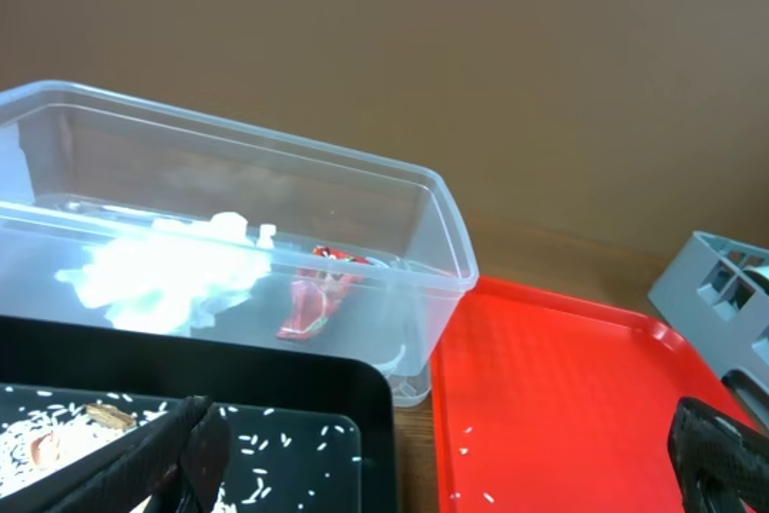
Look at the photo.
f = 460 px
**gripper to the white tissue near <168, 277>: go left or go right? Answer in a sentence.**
Compared with the jaws, the white tissue near <168, 277> is off to the left.

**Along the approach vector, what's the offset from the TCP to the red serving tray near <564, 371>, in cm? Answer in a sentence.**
The along-axis distance from the fingertips to the red serving tray near <564, 371> works out to 25.4cm.

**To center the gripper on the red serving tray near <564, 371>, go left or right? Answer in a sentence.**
To line up with the red serving tray near <564, 371>, the gripper must shift right.

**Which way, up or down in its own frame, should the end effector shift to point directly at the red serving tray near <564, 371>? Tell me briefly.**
The gripper should go down.

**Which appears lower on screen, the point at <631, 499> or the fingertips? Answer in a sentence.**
In the photo, the point at <631, 499> appears lower than the fingertips.

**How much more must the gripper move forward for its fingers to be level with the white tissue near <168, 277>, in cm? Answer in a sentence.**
Depth-wise, along the approach, the white tissue near <168, 277> lies in front of the fingers by 15.1cm.

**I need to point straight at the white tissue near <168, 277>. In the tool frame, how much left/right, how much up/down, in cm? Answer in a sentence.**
It's 15.4cm to the left and 4.8cm down in the gripper's frame.

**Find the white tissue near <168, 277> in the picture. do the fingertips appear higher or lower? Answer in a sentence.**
The fingertips are lower in the picture.

